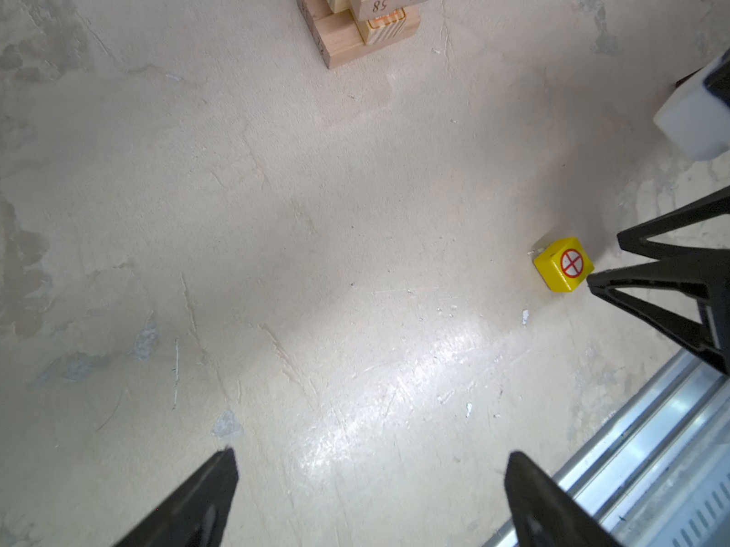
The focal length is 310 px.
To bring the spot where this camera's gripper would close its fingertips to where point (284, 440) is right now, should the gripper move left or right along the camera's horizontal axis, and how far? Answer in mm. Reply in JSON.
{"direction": "left", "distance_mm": 54}

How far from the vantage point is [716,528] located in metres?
0.267

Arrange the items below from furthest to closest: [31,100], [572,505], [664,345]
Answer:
[664,345]
[31,100]
[572,505]

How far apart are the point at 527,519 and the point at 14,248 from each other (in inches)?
11.09

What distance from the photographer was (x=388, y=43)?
0.737 feet

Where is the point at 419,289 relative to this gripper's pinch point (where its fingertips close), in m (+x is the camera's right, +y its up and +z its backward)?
(0.039, 0.038, -0.132)

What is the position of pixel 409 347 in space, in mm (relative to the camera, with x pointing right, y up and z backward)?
(32, -50, -225)

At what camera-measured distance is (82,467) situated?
18.9 centimetres

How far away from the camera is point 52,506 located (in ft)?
0.609

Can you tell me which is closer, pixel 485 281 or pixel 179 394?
pixel 179 394

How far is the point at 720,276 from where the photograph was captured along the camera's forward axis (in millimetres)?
137

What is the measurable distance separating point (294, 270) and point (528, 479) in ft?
0.547

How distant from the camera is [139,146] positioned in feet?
0.648

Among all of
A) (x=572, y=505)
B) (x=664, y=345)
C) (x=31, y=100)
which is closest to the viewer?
(x=572, y=505)

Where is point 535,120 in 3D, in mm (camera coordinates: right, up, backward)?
(142, 120, -249)

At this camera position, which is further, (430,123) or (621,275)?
(430,123)

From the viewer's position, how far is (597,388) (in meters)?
0.252

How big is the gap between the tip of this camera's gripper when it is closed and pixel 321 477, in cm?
14.5

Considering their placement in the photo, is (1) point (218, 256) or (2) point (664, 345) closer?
(1) point (218, 256)

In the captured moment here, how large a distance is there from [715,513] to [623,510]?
0.094 m

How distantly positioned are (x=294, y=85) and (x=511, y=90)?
17.5 cm

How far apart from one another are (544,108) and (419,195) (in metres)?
0.135

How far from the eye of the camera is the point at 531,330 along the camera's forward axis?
0.243 metres

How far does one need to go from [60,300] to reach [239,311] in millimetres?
102

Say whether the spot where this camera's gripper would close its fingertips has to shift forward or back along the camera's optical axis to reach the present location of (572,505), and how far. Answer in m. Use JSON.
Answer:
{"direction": "back", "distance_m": 0.024}

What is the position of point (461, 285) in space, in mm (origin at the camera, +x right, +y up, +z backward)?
(73, -8, -233)

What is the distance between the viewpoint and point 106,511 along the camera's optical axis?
0.190m
